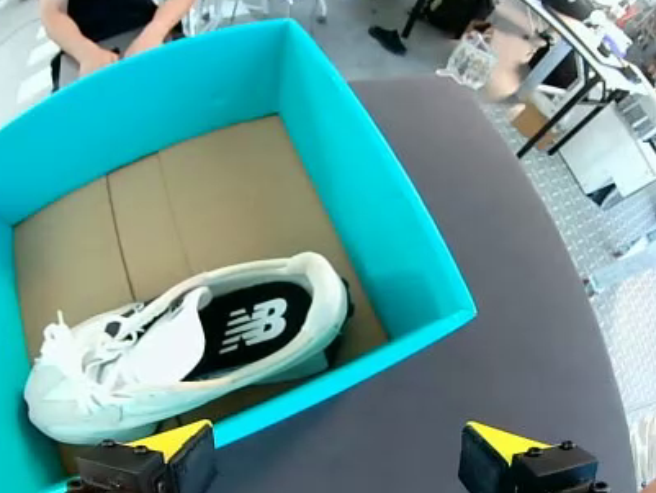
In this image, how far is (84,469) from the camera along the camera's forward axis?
0.056m

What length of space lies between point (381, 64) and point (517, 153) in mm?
836

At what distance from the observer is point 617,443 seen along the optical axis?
316 millimetres

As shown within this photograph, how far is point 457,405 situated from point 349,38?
1977 mm

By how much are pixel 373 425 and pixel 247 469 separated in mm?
123

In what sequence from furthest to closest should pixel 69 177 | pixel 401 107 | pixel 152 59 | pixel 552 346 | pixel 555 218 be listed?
pixel 555 218 → pixel 401 107 → pixel 552 346 → pixel 69 177 → pixel 152 59

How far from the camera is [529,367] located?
332mm

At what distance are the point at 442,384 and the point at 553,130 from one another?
71.34 inches

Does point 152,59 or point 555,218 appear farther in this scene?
point 555,218

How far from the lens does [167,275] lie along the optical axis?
0.301 metres

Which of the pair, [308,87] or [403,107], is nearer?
[308,87]

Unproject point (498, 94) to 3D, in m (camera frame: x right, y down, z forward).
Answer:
(1.010, -0.974, 1.785)

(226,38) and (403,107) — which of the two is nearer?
(226,38)

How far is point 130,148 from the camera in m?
0.317

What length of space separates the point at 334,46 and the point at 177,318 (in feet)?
6.179

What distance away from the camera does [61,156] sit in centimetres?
26.3

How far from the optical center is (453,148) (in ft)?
1.440

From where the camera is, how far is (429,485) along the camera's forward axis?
267 millimetres

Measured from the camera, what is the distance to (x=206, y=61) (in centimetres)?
27.3

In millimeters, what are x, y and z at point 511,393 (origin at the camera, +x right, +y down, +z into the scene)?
(204, 156, 316)

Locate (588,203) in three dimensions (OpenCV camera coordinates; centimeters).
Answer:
(151.1, -32.1, 160.1)

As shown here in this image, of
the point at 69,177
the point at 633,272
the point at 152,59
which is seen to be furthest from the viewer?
the point at 633,272

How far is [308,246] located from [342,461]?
0.676ft
